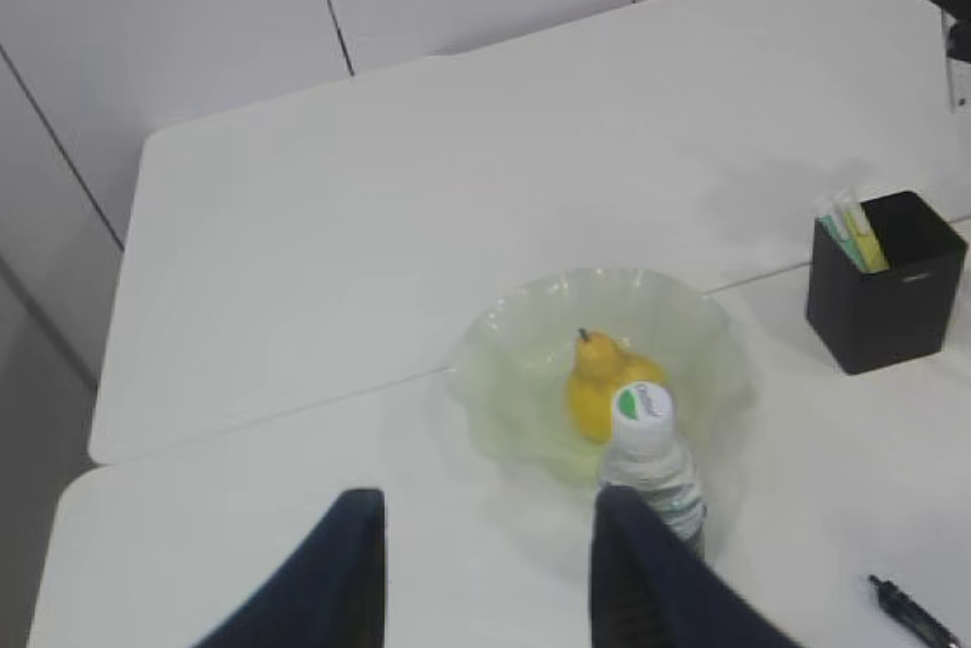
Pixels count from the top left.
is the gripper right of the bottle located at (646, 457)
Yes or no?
no
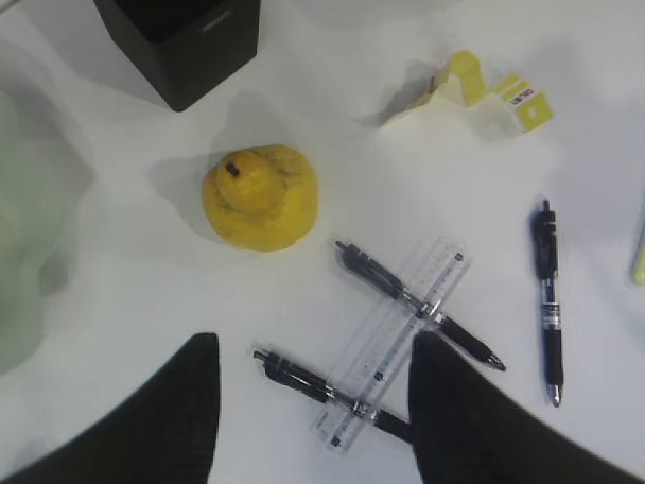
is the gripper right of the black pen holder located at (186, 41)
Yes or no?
yes
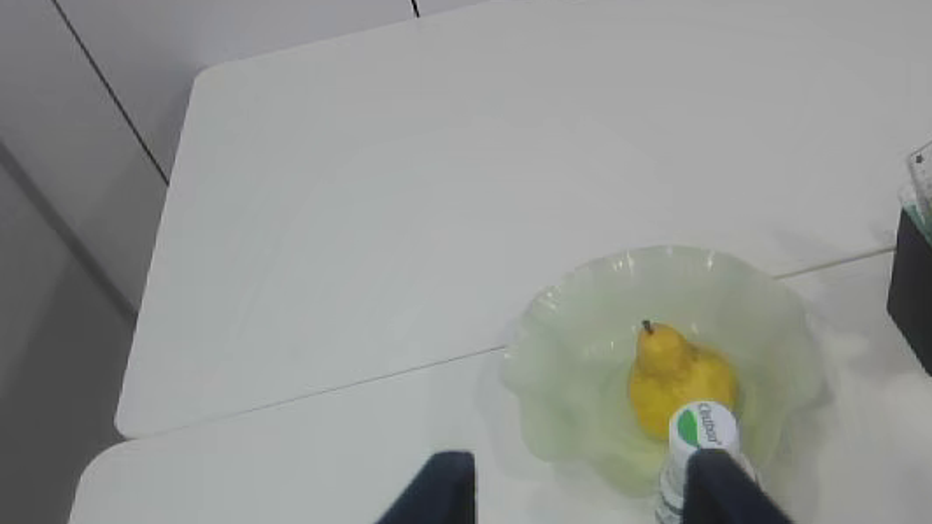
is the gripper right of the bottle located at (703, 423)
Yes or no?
no
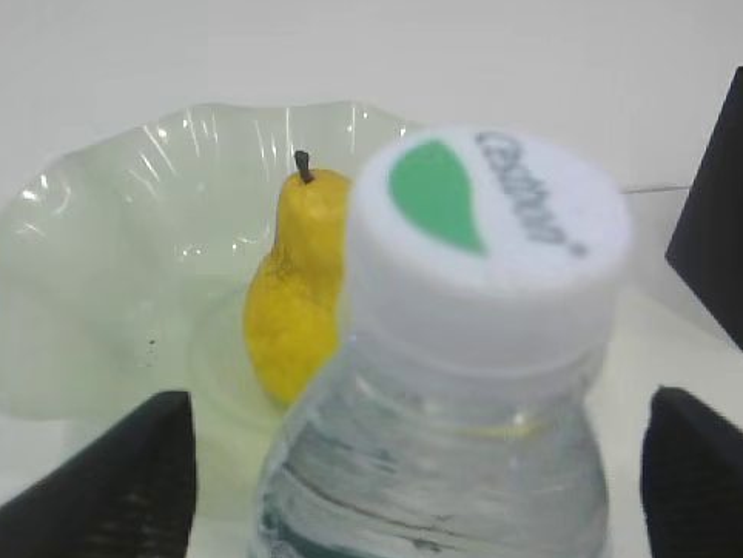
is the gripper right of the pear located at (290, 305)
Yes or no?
yes
